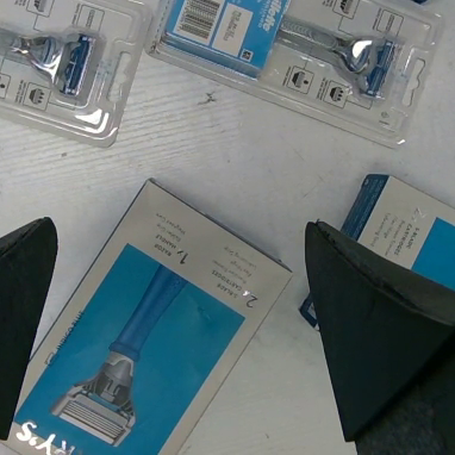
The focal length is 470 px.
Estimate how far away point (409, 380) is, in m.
0.08
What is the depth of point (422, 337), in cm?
7.2
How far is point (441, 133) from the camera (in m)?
0.34
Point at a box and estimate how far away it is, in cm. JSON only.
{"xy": [174, 297], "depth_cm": 29.4}
